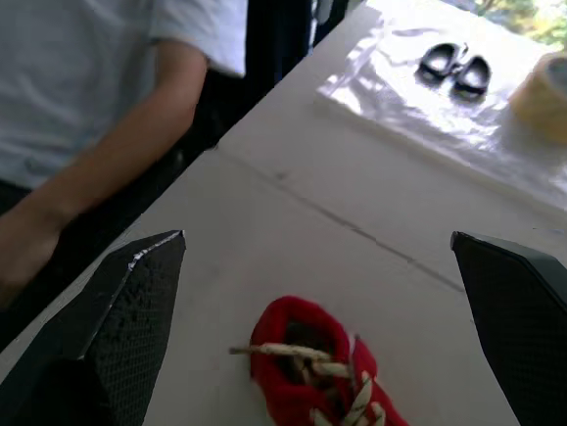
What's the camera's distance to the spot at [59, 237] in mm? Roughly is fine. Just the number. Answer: 390
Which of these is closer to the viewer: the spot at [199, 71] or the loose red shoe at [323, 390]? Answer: loose red shoe at [323, 390]
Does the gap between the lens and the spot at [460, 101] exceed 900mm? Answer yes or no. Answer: no
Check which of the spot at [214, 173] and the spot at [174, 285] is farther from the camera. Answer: spot at [214, 173]
